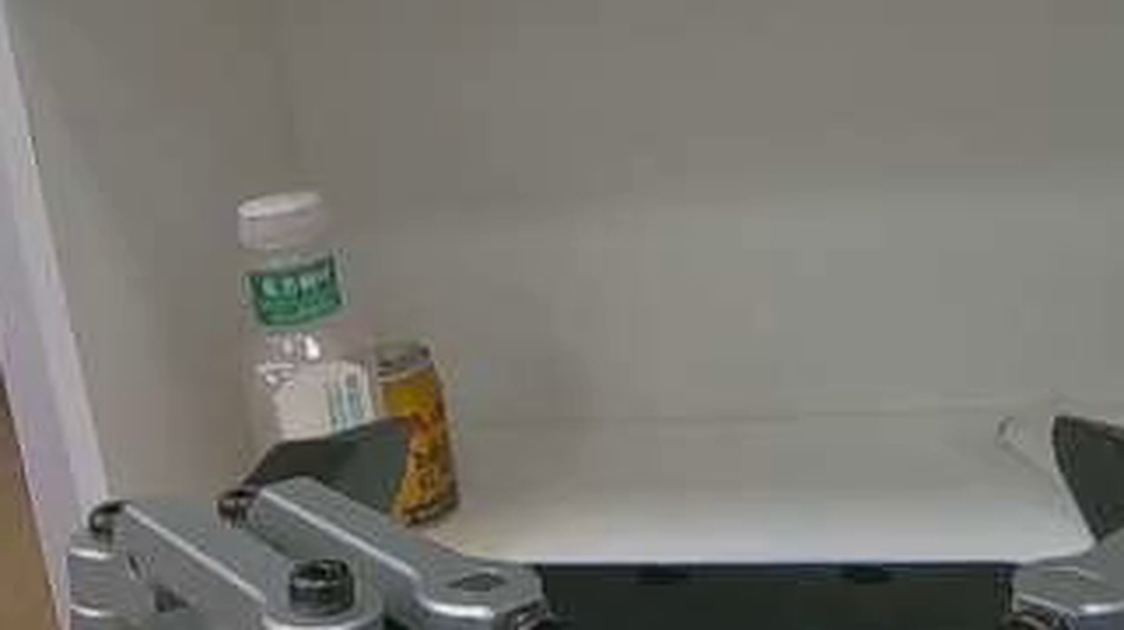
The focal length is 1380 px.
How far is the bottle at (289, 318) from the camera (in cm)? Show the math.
Actual span ~ 4.7 cm
Edge pixels: (248, 325), (349, 310)
Apparent span = sqrt((349 - 248)**2 + (325 - 310)**2) = 102 px
Distance = focal length * actual span / apparent span = 1380 * 4.7 / 102 = 63.6 cm
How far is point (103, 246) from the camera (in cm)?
67.5
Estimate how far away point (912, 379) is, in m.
0.81
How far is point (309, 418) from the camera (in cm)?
64.2
